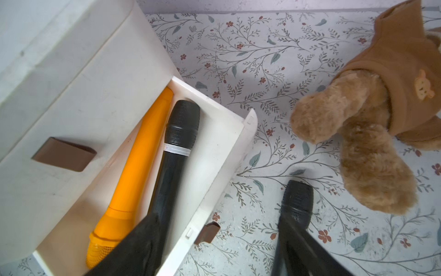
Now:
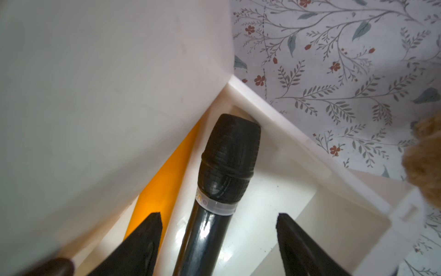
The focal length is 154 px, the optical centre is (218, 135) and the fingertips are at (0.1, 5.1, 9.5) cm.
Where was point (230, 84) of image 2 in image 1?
[172, 80]
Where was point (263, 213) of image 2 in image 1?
[212, 157]
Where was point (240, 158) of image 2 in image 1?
[186, 121]
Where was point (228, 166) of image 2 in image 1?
[179, 127]
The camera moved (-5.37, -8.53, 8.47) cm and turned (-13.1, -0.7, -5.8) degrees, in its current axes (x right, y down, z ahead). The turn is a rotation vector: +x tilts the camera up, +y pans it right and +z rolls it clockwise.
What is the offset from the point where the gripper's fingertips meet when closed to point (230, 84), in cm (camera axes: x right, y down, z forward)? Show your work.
In image 1: (172, 80)
Lens distortion: small, but non-square pixels can throw off triangulation
Depth ≈ 9.3 cm
Right of the camera ≈ 0.7 cm
Down from the camera ≈ -2.9 cm
Offset = (right, down, depth) − fingertips = (0.7, -2.9, 9.3) − (0.1, 5.1, 9.5) = (0.6, -8.0, -0.2) cm
Is that point where the fingertips would close? no
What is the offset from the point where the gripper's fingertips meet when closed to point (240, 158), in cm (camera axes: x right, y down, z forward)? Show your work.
In image 1: (186, 121)
Lens distortion: small
Without the rotation = (186, 121) rotated by (13.1, 0.7, 5.8) degrees = (190, 81)
Shift in y = 81 − 158 = -77 px
Pixels from centre = 81 − 135 = -54 px
Depth = (focal length × move down − pixels from centre × move ahead) ÷ shift = (154 × (-8.53) − (-54) × 8.47) ÷ (-77) = (-1313.62 − (-457.38)) ÷ (-77) = -856.24 ÷ (-77) = 11.1 cm
Right of the camera ≈ 1.6 cm
Down from the camera ≈ 1.5 cm
Offset = (right, down, depth) − fingertips = (1.6, 1.5, 11.1) − (0.1, 5.1, 9.5) = (1.5, -3.6, 1.6) cm
Is that point where the fingertips would close? no
